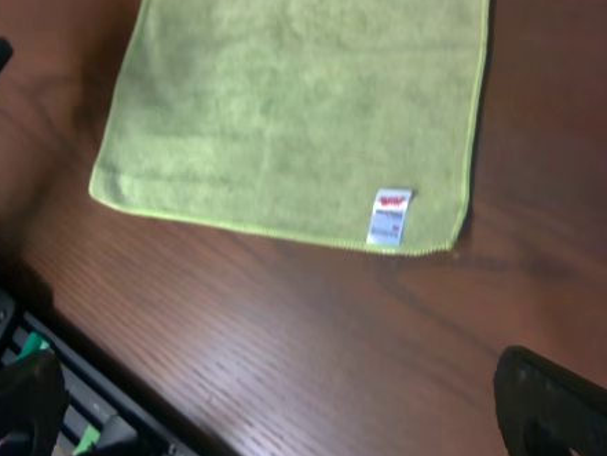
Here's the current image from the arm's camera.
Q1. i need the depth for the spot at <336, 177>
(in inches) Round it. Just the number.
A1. 13

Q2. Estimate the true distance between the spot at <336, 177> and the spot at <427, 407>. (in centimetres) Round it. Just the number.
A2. 16

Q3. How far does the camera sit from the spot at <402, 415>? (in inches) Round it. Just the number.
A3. 11

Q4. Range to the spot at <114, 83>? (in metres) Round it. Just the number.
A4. 0.40

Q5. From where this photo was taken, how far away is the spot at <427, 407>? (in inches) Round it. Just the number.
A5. 11

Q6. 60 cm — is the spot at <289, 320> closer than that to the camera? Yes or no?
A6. yes

